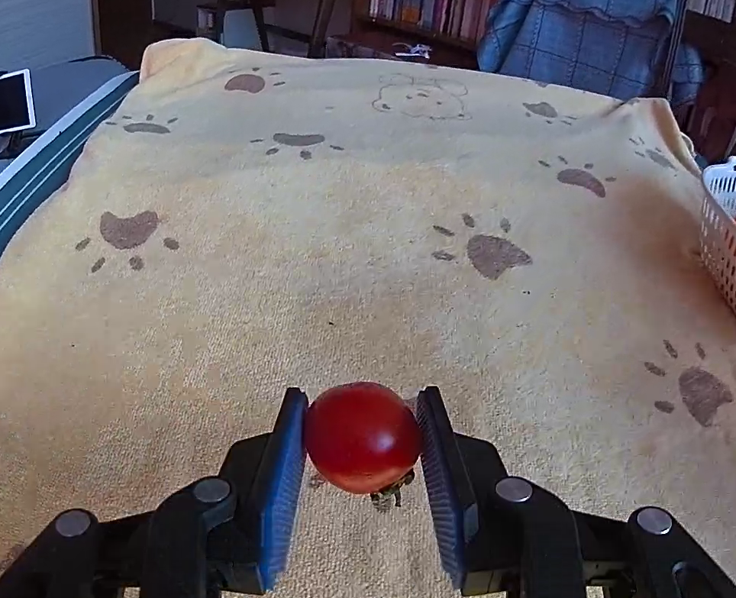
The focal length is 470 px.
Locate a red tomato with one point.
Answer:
(362,437)

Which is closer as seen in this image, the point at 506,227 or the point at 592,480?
the point at 592,480

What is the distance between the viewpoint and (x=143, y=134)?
1.157 ft

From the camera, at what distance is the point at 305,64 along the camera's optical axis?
49.5 centimetres

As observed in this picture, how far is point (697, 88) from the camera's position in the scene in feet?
2.904

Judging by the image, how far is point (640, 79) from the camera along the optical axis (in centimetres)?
97.3

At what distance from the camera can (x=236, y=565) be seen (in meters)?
0.064

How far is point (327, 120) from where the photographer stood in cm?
40.4

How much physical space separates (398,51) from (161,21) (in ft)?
13.836

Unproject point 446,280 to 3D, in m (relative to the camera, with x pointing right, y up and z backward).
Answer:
(0.045, 0.011, -0.271)

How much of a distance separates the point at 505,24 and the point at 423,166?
1.141m

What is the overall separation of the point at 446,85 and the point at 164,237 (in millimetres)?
361

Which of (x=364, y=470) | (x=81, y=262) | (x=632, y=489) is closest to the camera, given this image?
(x=364, y=470)

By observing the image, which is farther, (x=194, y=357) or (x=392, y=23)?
(x=392, y=23)

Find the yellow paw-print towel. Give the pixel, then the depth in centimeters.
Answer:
(335,234), 29.0 centimeters

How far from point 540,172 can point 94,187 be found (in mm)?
353

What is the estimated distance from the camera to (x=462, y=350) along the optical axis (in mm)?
235

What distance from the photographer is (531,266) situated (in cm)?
28.8

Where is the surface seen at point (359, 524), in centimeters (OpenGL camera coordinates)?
(-0.3, -8.7, -16.6)
